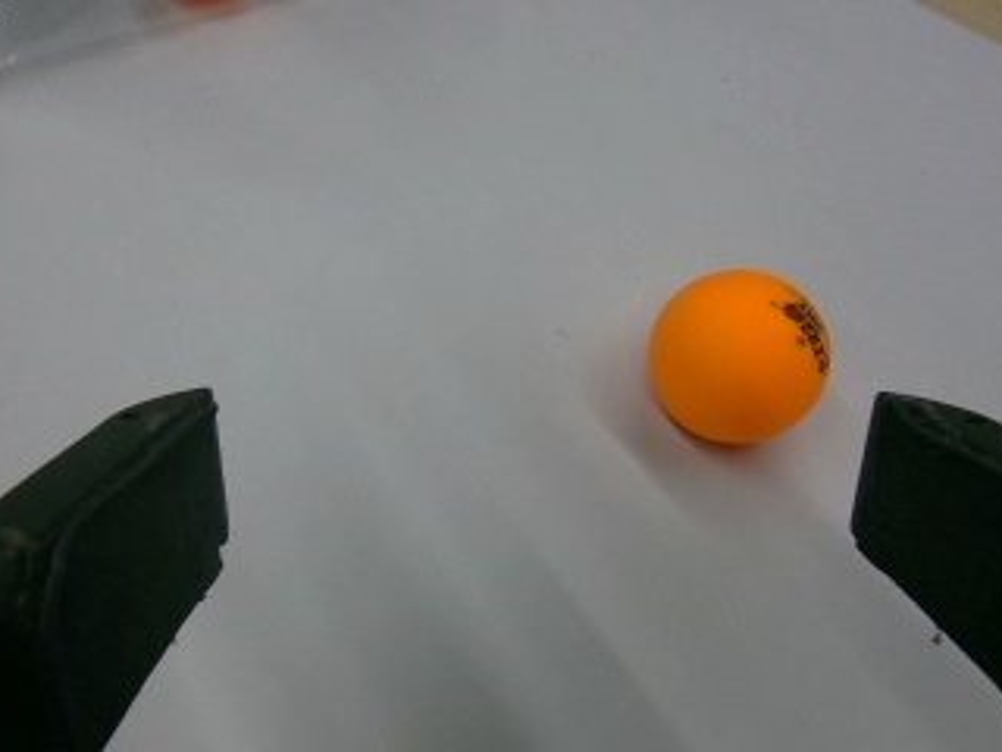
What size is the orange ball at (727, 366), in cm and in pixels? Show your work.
Physical size ~ 3.7 cm
Edge pixels: (675, 419), (799, 295)
Apparent size = sqrt((799 - 675)**2 + (419 - 295)**2) = 175 px
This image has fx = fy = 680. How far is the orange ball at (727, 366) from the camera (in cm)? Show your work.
Distance from the camera = focal length * physical size / apparent size = 680 * 3.7 / 175 = 14.4 cm
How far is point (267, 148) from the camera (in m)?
0.217
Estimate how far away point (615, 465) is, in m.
0.163
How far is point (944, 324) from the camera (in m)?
0.191
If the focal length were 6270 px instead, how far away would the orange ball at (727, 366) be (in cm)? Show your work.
Distance from the camera = focal length * physical size / apparent size = 6270 * 3.7 / 175 = 132.6 cm
